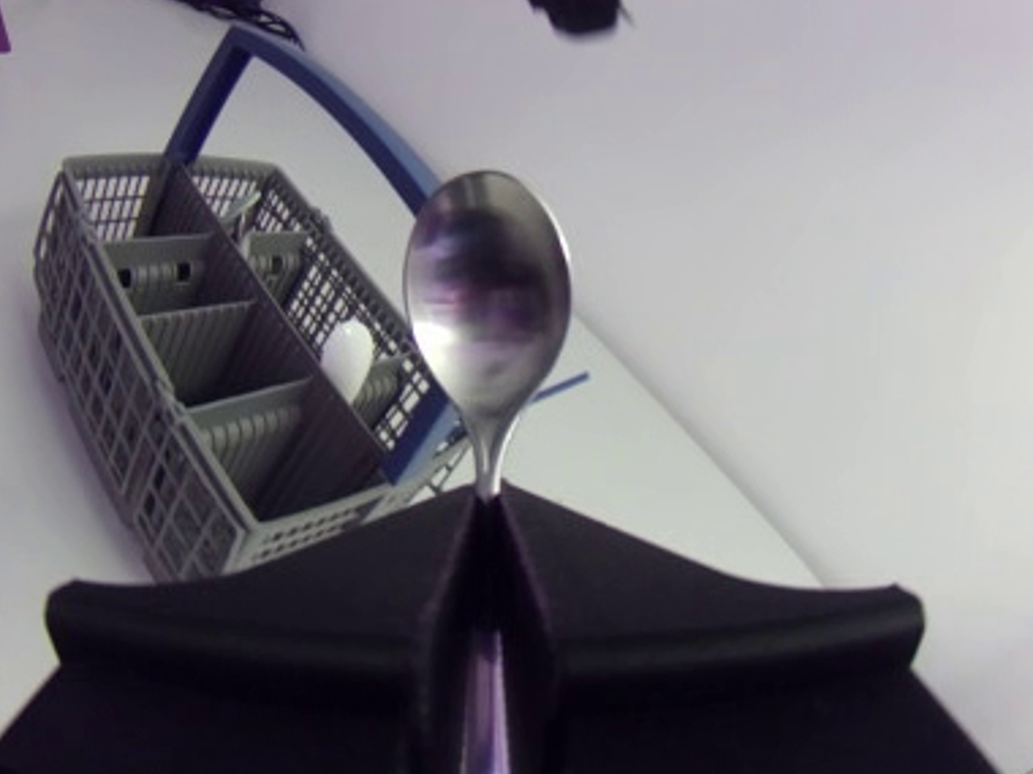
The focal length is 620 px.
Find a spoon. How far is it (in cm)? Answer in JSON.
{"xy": [485, 256], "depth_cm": 10.1}
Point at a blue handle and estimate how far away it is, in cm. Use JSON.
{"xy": [243, 44], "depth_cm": 25.7}
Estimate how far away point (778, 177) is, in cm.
65.6
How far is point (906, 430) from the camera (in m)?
0.62
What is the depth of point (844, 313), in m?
0.64
